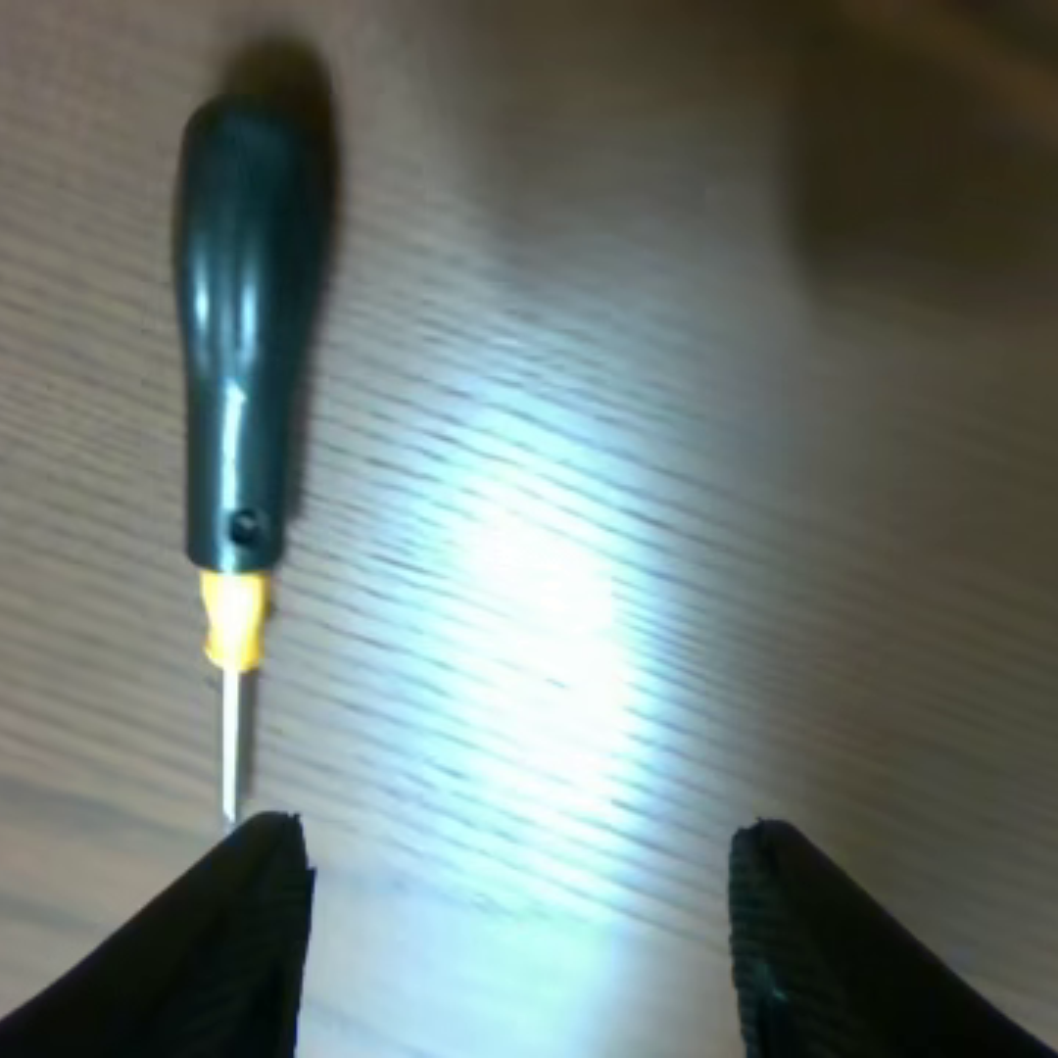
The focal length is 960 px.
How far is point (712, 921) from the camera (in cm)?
21.4
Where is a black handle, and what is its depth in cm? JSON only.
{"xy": [254, 166], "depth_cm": 13.4}
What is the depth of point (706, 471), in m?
0.166
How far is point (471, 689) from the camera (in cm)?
19.2
